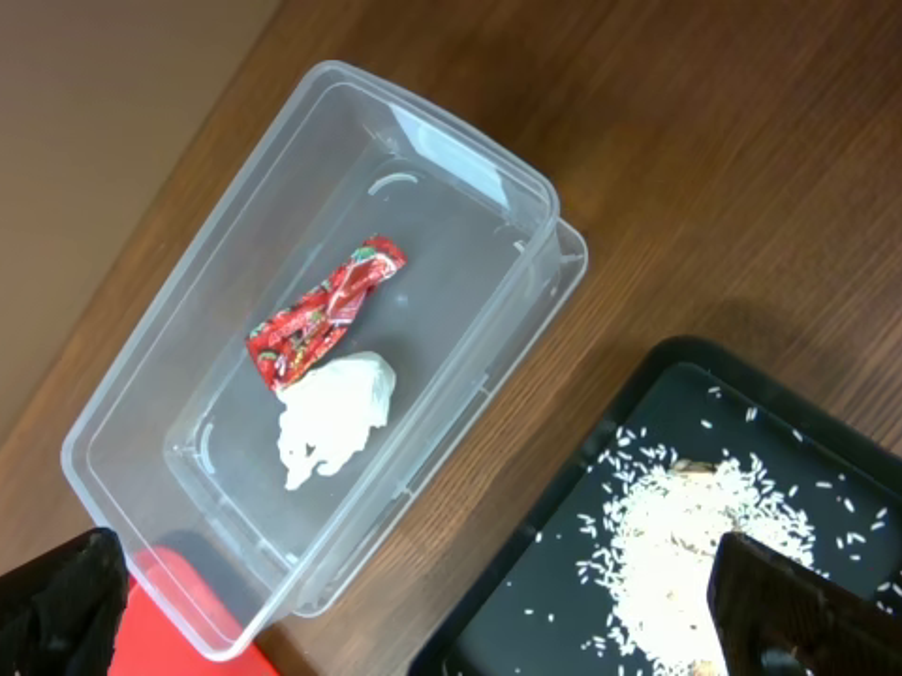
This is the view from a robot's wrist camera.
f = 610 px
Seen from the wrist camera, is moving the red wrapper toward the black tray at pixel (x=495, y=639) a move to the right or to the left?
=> right
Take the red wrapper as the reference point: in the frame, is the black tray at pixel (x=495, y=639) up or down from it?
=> down
